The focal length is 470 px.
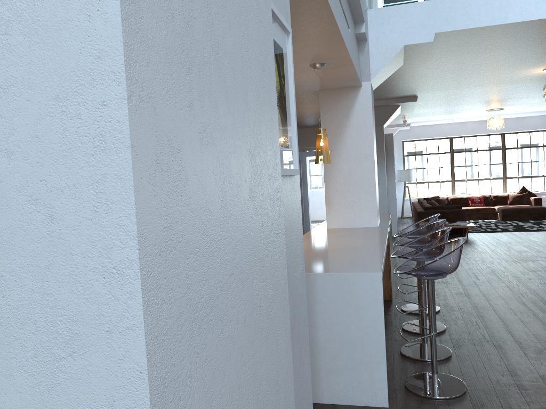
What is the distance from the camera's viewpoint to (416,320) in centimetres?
464

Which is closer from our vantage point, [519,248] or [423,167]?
[519,248]

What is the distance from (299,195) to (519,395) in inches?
92.5

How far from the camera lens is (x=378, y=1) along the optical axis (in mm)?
5391

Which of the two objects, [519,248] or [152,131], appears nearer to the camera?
[152,131]

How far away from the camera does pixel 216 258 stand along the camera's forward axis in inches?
25.4

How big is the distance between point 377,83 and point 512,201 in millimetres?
9768

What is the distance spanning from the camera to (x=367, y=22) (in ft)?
17.5

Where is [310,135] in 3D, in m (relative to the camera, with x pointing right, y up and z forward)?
(0.75, 1.41, 9.58)

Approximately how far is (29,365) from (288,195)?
1096 mm

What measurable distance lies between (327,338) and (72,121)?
2803 millimetres

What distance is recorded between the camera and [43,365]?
1.61 ft

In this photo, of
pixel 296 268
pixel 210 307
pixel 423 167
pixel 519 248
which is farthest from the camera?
pixel 423 167

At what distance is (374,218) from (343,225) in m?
0.36

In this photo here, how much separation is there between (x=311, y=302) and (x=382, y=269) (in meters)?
0.51

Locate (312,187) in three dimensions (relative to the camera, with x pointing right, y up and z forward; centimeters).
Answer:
(271, 120, 3274)

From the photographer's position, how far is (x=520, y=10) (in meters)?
4.98

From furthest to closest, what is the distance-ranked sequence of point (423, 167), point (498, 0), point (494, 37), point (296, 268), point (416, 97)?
1. point (423, 167)
2. point (416, 97)
3. point (494, 37)
4. point (498, 0)
5. point (296, 268)

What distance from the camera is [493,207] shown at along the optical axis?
13538 millimetres

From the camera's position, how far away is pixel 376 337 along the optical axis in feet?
9.72

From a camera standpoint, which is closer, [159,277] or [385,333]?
[159,277]

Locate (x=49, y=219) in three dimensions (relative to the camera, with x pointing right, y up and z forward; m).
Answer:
(-0.23, -0.02, 0.48)

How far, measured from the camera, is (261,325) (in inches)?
32.9
